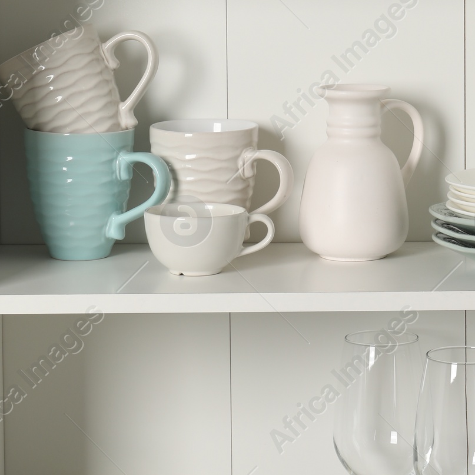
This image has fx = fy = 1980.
**Question:** Ignore everything else; how wide is the white ceramic pitcher? [m] Return JSON.
**Answer:** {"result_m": 0.08}

**Question:** If I'm looking through this camera, how far away is the wine glass @ (465, 464)? [m] Return JSON.
**Answer:** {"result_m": 1.52}

**Question:** Okay, and how long is the white ceramic pitcher? [m] Return JSON.
**Answer:** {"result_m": 0.14}

**Question:** Distance of the white ceramic pitcher from the lens? [m] Return JSON.
**Answer:** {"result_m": 1.57}

